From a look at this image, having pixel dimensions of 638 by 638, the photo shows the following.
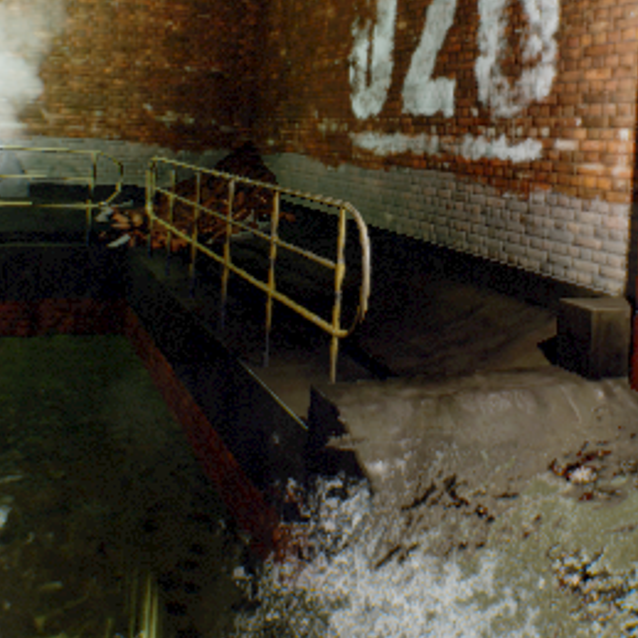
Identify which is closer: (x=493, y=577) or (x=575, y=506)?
(x=493, y=577)

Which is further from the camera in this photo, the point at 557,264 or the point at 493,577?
the point at 557,264

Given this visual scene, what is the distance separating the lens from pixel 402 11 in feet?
27.6

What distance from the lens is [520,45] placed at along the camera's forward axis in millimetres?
6394

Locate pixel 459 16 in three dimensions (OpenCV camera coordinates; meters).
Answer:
(1.40, -3.00, 7.30)

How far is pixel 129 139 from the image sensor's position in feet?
43.6

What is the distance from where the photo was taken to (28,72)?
1250cm

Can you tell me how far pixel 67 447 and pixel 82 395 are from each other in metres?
0.70

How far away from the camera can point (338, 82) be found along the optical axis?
1020cm

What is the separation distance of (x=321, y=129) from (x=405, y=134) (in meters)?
2.58

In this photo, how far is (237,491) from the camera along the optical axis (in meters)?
6.48

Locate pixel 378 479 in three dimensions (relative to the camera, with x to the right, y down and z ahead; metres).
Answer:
(0.31, 0.72, 4.09)

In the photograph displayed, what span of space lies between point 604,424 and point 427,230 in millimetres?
3753

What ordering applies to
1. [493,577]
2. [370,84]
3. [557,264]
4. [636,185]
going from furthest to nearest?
[370,84], [557,264], [636,185], [493,577]

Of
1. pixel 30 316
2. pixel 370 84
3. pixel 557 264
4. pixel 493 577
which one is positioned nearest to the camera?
pixel 493 577

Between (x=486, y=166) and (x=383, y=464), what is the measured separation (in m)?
3.73

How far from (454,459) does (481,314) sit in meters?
2.44

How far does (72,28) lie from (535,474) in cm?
1115

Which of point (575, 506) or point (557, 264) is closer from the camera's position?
point (575, 506)

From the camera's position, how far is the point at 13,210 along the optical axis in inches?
493

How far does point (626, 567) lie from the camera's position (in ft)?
11.9

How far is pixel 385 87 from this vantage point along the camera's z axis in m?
8.90

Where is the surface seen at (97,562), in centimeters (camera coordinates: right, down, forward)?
(-289, 308, 1218)
